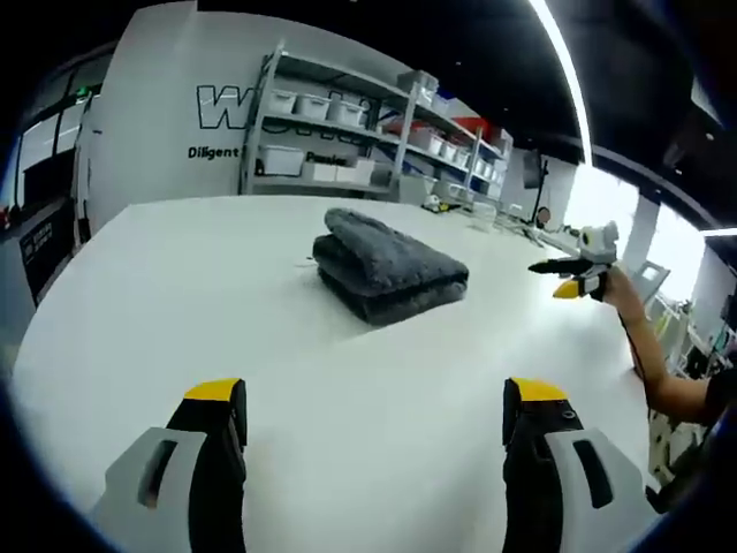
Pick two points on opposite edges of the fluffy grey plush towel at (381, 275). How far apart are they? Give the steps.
Actual size ~ 18.2 cm
Endpoints: (314, 242), (440, 305)
Size in the image = sqrt((440 - 314)**2 + (305 - 242)**2) = 141 px
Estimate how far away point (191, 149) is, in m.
1.589
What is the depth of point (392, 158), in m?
3.116
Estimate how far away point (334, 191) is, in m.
2.836
